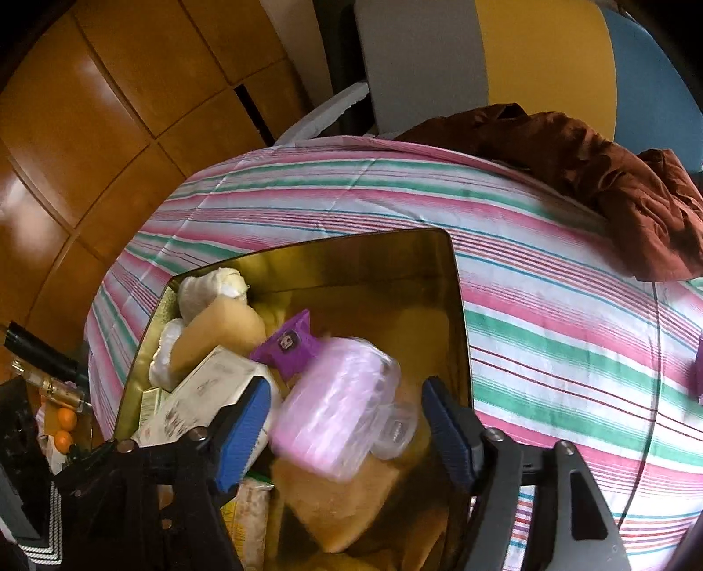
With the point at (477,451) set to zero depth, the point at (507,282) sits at 0.112 meters.
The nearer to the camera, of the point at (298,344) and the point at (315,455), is the point at (315,455).
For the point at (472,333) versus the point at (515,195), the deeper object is the point at (515,195).
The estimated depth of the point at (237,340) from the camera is 0.181 meters.
